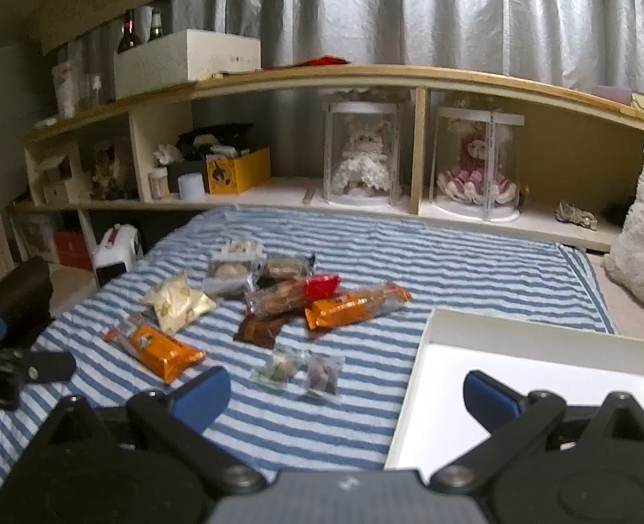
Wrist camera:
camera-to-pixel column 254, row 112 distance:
100.3 cm
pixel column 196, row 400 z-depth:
10.4 cm
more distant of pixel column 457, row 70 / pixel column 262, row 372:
Pixel column 457, row 70
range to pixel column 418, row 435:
29.8 cm
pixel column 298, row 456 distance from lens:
28.7 cm
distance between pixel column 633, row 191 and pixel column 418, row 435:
90.9 cm
